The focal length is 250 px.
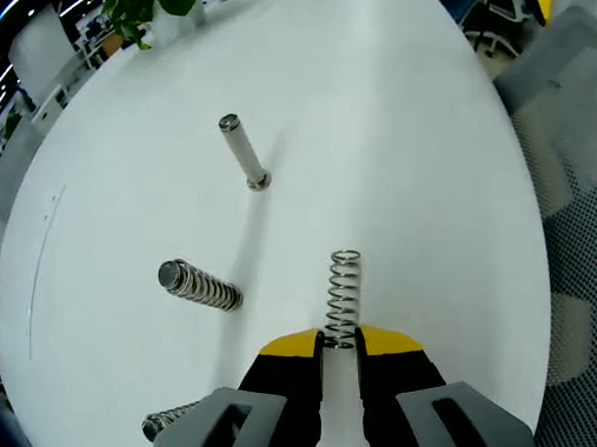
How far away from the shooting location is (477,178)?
0.14m

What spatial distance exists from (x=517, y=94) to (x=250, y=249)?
30.5cm

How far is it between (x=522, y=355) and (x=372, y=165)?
16.7 centimetres

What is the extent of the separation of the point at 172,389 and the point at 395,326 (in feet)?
0.50

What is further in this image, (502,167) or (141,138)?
(141,138)

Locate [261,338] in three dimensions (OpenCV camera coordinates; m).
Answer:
(-0.023, 0.065, 0.132)

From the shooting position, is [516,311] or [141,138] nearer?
[516,311]

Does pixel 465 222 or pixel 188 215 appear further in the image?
pixel 188 215

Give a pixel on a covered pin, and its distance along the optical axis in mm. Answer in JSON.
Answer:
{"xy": [200, 286], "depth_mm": 107}

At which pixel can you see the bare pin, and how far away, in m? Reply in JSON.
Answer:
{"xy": [243, 152], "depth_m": 0.142}

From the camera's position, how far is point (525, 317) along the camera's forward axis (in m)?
0.10

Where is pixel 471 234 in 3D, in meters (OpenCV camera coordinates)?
(0.107, 0.008, 0.129)

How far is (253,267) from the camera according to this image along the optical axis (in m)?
0.15

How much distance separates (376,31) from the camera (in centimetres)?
25.7

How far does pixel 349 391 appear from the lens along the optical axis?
11.0 centimetres

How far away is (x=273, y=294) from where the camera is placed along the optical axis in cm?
14.1

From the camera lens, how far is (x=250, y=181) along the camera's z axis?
172mm

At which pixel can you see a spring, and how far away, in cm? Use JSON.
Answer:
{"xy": [343, 292], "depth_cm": 13.3}

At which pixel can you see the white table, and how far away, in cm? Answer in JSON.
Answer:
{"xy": [420, 139], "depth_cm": 16.6}

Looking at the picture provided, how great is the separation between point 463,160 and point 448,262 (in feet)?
0.27

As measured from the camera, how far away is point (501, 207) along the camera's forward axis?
130 millimetres
